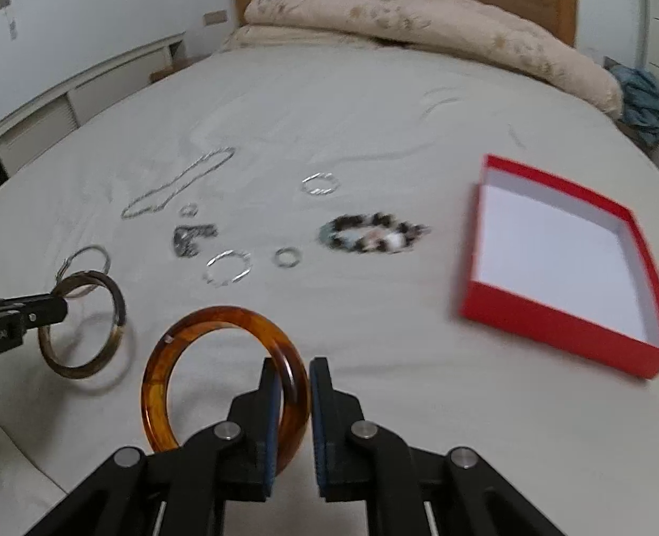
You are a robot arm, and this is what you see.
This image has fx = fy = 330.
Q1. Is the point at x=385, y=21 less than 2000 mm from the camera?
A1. Yes.

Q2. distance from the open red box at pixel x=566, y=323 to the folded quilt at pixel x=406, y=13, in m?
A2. Around 1.26 m.

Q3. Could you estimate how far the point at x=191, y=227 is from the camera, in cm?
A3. Around 29 cm.

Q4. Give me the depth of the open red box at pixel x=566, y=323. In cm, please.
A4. Around 17 cm.

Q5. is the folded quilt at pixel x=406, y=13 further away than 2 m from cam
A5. No.

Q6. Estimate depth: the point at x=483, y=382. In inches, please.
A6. Around 7 in.

